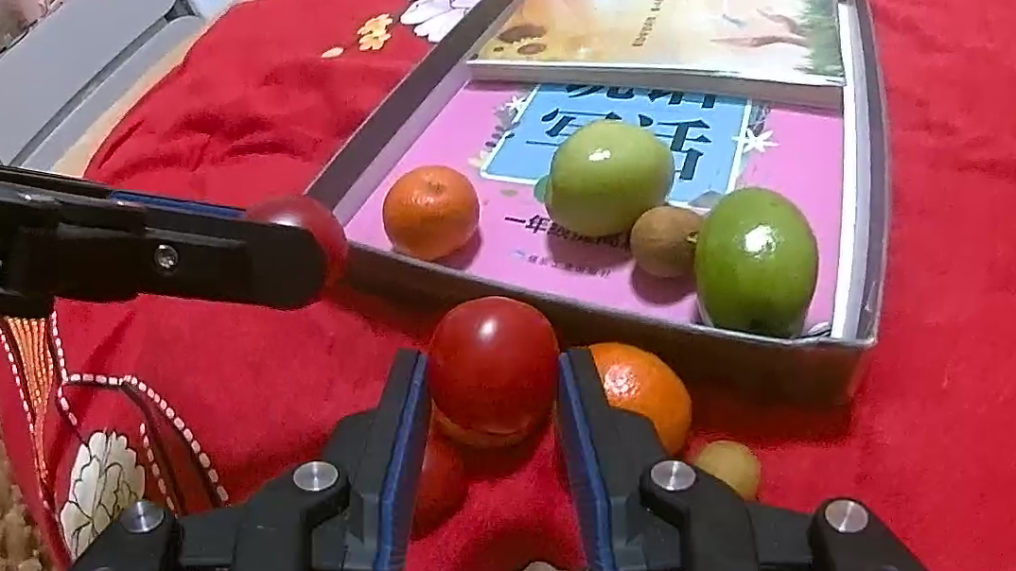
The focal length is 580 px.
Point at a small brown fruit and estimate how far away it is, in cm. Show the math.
Location: (663, 238)
Edges: (657, 276), (670, 205)
Size in the image = √((670 − 657)² + (276 − 205)²) = 72 px
Physical size ≈ 2.5 cm
Distance = focal length × physical size ÷ size in the image = 580 × 2.5 ÷ 72 = 20.1 cm
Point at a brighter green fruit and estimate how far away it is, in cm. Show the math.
Location: (610, 170)
Edges: (550, 165), (666, 195)
Size in the image = √((666 − 550)² + (195 − 165)²) = 120 px
Physical size ≈ 4.4 cm
Distance = focal length × physical size ÷ size in the image = 580 × 4.4 ÷ 120 = 21.3 cm
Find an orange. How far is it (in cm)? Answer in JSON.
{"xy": [642, 383], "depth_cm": 15.3}
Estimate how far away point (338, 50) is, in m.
0.402
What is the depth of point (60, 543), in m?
0.188
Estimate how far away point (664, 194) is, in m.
0.207
